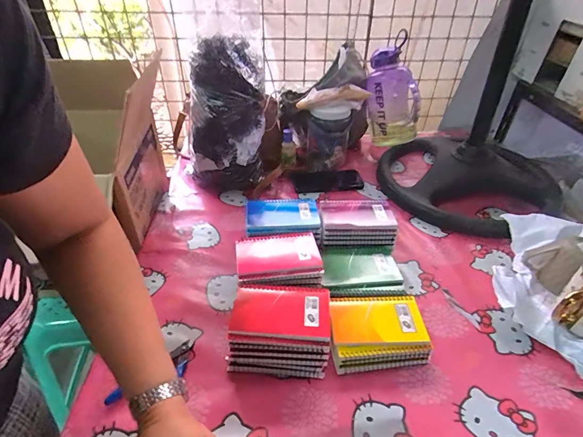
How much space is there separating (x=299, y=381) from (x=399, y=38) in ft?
2.826

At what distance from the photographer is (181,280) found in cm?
62.1

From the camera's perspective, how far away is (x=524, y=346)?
1.710ft

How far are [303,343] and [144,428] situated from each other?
19.5cm

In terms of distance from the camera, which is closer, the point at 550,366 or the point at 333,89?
the point at 550,366

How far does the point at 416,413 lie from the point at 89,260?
428mm

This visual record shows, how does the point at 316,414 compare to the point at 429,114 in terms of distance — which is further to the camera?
the point at 429,114

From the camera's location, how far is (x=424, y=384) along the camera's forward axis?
477 millimetres

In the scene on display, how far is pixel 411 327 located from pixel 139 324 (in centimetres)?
35.7

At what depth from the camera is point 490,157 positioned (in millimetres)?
820

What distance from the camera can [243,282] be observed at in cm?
52.8

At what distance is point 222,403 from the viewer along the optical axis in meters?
0.459

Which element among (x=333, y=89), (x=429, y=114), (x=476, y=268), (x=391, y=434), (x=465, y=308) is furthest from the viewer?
(x=429, y=114)

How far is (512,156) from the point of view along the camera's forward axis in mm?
931

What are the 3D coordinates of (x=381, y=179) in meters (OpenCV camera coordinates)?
(0.211, -0.091, 0.848)

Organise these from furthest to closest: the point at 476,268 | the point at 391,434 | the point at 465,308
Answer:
the point at 476,268, the point at 465,308, the point at 391,434

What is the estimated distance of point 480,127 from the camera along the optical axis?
1.099 metres

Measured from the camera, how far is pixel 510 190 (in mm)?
826

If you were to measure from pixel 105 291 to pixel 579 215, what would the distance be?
0.953 metres

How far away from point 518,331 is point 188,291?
20.41 inches

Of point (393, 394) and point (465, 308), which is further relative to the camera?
point (465, 308)

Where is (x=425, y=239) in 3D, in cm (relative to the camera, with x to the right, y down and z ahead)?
(26.6, 4.2, 71.2)

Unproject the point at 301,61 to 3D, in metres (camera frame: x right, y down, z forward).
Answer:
(0.028, -0.420, 0.960)
